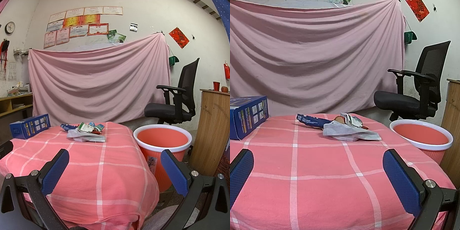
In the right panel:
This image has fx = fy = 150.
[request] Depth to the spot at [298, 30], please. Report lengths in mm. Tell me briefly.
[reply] Looks like 1048 mm.
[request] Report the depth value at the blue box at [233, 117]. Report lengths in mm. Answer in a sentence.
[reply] I'd estimate 255 mm.
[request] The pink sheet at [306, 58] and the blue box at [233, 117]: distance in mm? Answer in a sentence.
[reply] That's roughly 980 mm.
